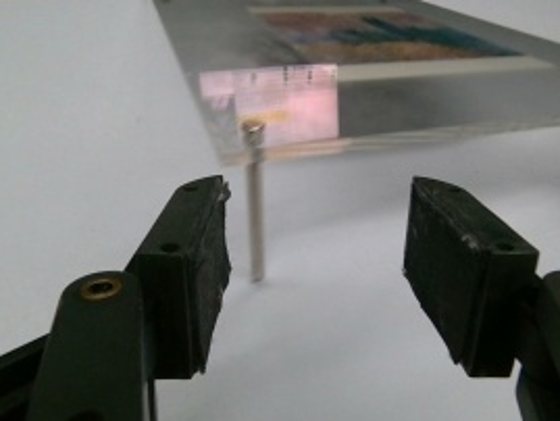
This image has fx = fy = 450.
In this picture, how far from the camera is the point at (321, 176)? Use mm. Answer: roughly 251 mm
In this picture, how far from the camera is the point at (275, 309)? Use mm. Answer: roughly 183 mm
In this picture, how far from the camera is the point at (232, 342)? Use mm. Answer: roughly 170 mm
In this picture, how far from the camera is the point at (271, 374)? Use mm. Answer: roughly 162 mm
